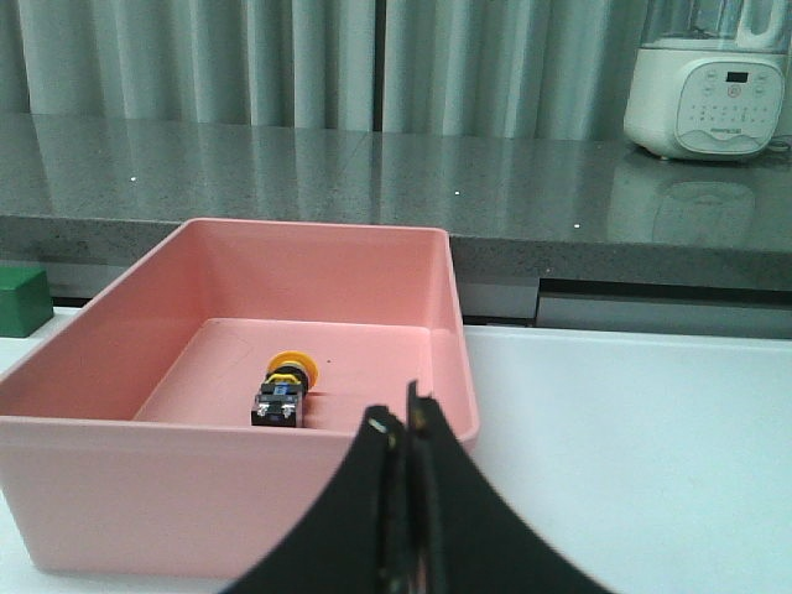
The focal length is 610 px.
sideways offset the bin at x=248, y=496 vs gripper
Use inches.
2.9 inches left or so.

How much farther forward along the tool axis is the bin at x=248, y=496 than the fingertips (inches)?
5.6 inches from the fingertips.

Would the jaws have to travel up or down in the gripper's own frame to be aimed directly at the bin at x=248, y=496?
Shift down.

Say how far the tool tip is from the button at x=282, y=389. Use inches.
Looks like 12.4 inches.

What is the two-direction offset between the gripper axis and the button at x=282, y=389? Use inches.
It's 3.2 inches left and 5.7 inches down.

